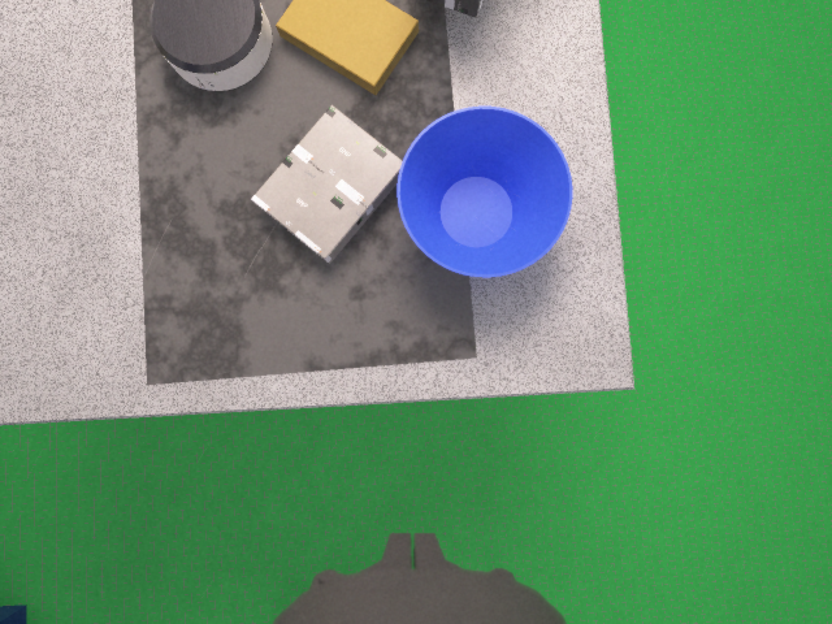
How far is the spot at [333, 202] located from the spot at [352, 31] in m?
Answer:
About 0.138 m
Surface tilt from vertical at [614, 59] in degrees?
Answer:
About 90 deg
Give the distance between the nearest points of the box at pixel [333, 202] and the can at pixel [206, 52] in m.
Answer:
About 0.070 m
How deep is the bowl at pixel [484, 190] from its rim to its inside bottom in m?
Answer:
About 0.052 m
